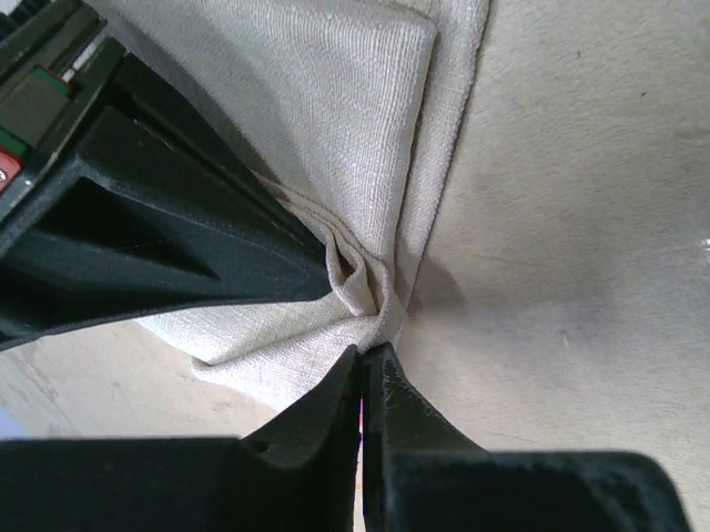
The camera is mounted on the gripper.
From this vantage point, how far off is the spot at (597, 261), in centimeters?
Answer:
Somewhere near 11.5 cm.
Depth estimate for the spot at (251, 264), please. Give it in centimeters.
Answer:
13.6 cm from the camera.
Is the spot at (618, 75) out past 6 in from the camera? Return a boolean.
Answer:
false
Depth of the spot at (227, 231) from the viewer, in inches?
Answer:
The depth is 4.7 in.
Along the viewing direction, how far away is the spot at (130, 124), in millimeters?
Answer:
Approximately 108 mm.
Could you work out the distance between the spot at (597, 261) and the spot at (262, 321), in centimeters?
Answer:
I get 11.3 cm.
